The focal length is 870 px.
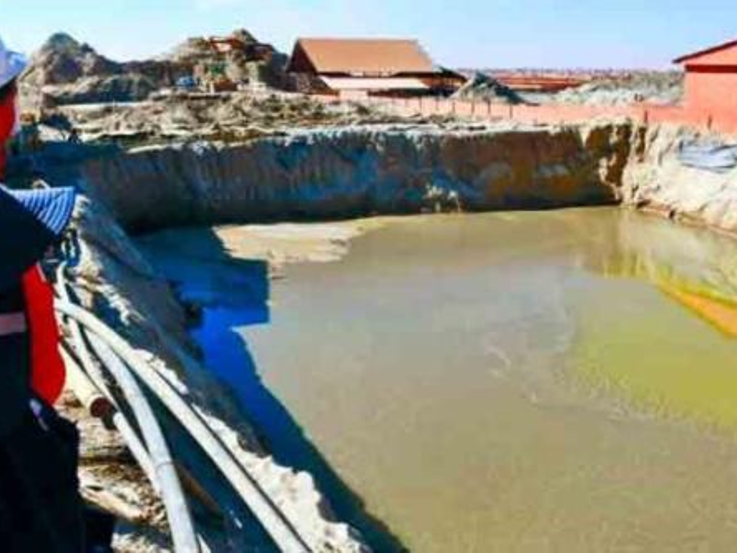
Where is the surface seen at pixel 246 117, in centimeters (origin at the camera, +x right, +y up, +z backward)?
(-396, 518, -2853)

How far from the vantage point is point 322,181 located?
72.6ft

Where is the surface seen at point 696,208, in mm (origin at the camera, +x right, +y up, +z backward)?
(7913, 1643, -20818)

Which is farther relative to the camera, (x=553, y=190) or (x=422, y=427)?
(x=553, y=190)

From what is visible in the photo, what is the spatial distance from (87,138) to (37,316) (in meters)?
22.1

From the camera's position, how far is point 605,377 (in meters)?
10.6

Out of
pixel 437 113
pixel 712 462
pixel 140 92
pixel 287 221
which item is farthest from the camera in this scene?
pixel 140 92

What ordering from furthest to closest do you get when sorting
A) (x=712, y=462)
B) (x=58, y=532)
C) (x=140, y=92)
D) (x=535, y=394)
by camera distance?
(x=140, y=92) → (x=535, y=394) → (x=712, y=462) → (x=58, y=532)

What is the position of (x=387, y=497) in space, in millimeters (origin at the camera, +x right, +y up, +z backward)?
(168, -1934, -7647)

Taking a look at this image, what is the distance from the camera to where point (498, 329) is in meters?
12.6

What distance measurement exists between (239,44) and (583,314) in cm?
3652

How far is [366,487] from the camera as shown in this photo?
7.84 meters

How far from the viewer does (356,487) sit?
309 inches

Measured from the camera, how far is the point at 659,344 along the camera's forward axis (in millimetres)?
11947

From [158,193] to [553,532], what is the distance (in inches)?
593

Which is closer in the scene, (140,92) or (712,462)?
(712,462)

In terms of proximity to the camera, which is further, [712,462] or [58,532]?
[712,462]

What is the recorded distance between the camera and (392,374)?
10.7 meters

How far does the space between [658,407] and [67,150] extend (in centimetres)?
1404

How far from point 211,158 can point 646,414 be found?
46.9ft

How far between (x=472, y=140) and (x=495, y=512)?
1666 centimetres

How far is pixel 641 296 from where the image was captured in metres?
14.8

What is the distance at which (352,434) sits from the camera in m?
8.96
